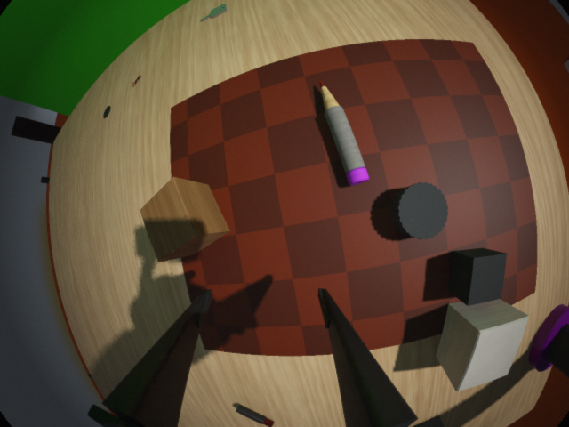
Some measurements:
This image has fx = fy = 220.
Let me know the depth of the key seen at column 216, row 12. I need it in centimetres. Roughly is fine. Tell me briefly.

About 21 centimetres.

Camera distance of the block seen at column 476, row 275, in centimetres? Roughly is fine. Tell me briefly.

Approximately 10 centimetres.

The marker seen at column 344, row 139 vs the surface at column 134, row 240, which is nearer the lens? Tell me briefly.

Closer: the marker seen at column 344, row 139

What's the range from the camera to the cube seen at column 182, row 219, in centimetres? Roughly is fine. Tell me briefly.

Maybe 14 centimetres.

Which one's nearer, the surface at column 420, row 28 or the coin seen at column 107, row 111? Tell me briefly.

the surface at column 420, row 28

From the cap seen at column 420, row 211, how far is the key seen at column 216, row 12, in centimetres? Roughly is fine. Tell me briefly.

About 36 centimetres.

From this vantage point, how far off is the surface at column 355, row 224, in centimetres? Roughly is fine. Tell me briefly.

Depth: 16 centimetres.

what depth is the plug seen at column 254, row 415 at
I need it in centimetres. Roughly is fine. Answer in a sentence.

The depth is 18 centimetres.

